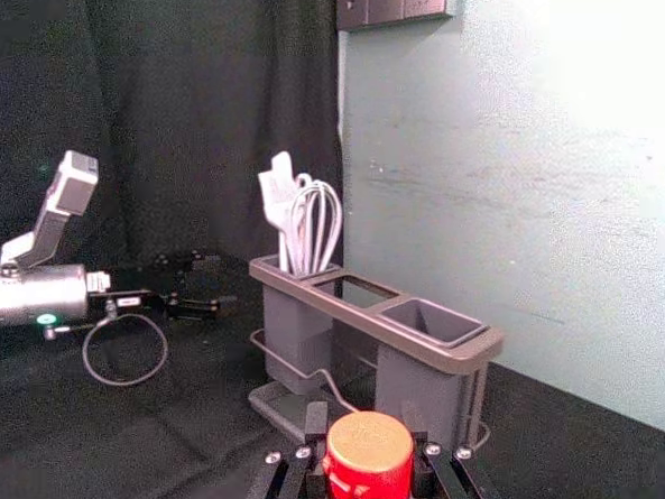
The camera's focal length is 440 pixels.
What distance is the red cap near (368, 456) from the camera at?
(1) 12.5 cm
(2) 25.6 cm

1

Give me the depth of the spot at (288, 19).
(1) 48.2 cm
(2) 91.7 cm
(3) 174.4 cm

2

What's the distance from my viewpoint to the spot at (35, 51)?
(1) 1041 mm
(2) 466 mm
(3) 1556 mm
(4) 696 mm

4

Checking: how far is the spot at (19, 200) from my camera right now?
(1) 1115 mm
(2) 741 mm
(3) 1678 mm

2

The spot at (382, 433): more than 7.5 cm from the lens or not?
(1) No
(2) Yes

2

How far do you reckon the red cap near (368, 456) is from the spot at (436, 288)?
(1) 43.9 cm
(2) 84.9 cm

2

